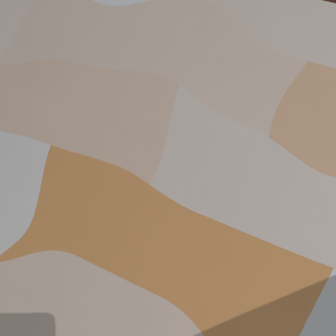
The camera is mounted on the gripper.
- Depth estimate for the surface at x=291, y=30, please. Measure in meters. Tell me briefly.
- From where the picture was taken, the surface at x=291, y=30 is about 0.359 m away.
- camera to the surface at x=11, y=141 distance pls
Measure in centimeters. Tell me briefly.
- The estimated depth of the surface at x=11, y=141 from the camera is 40.4 cm.
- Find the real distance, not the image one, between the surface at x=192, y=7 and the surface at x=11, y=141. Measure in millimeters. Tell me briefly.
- distance from the surface at x=192, y=7 to the surface at x=11, y=141 is roughly 145 mm
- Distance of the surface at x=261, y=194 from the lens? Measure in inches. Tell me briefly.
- The camera sees the surface at x=261, y=194 at a depth of 13.2 in.
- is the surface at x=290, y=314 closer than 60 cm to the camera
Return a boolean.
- true
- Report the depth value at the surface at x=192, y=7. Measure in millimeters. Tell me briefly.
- Along the camera's viewing axis, the surface at x=192, y=7 is 388 mm out.
